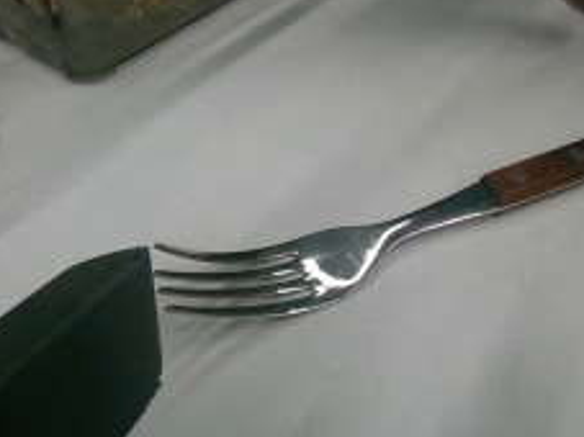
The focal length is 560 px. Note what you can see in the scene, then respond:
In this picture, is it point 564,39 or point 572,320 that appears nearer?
point 572,320

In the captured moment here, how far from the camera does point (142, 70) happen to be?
22.5cm

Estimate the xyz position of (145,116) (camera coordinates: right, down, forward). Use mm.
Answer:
(-51, -36, 207)

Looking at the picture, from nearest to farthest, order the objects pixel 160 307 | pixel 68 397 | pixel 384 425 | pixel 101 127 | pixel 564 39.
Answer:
pixel 68 397, pixel 384 425, pixel 160 307, pixel 101 127, pixel 564 39

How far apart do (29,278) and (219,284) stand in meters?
0.051

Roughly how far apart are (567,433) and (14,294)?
149mm

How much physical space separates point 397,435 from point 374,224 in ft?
0.214

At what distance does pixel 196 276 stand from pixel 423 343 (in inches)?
2.60

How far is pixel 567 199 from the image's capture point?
0.181m

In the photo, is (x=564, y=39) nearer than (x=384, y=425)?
No

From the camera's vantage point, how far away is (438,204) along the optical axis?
0.569 feet

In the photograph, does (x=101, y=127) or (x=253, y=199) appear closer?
(x=253, y=199)

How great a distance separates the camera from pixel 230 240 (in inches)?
6.73

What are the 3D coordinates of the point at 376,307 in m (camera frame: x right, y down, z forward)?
(0.024, 0.025, 0.155)

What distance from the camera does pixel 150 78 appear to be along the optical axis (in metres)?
0.222

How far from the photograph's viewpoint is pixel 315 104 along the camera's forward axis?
0.699ft

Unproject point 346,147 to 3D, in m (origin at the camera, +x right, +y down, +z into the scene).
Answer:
(0.020, -0.025, 0.197)

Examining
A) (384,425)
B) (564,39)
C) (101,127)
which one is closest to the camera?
(384,425)

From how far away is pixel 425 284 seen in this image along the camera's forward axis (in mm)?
160

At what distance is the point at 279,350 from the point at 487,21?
0.629 feet

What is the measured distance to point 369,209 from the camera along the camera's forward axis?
0.179 meters

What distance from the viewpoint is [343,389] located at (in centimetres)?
13.9

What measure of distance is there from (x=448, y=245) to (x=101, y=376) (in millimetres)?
117
